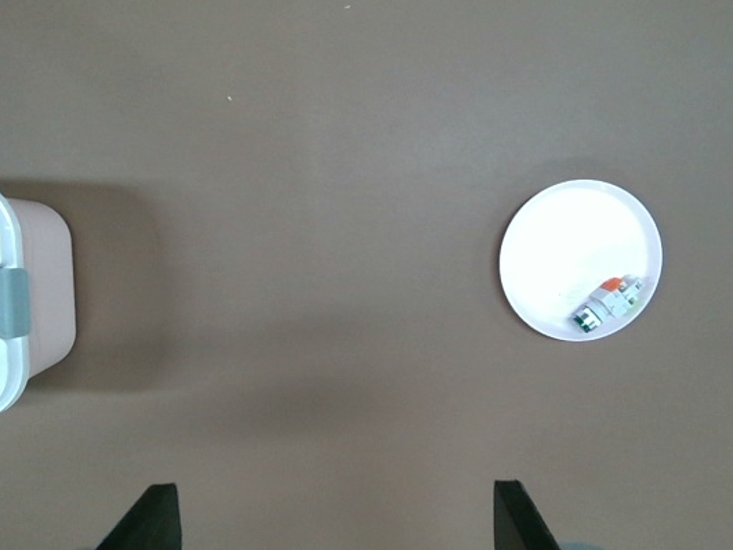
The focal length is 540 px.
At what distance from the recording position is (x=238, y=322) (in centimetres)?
64.7

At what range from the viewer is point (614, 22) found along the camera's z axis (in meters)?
0.596

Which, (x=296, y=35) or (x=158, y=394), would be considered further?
(x=158, y=394)

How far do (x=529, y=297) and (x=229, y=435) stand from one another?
404mm

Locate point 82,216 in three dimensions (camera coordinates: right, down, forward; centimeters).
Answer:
(-34.0, -7.0, 64.2)

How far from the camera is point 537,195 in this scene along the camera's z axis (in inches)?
23.76

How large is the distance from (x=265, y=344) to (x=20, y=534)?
1.382ft

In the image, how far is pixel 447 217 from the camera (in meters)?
0.624

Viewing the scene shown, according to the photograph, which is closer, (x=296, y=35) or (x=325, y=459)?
(x=296, y=35)

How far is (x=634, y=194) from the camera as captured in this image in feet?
2.010

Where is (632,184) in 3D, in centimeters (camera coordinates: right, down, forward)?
(30.6, -10.4, 61.1)

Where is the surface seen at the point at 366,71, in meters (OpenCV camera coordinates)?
(0.000, -0.230, 0.613)

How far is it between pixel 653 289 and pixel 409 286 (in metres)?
0.280

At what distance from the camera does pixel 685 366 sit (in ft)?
2.062

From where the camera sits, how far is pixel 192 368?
2.147 ft

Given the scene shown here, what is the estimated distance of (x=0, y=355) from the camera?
1.651 ft

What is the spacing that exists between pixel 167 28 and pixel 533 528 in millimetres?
658

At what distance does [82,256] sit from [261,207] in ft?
0.748

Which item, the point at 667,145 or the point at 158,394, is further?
the point at 158,394

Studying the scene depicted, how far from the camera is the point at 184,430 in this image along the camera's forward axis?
0.663 metres

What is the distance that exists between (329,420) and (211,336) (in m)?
0.177
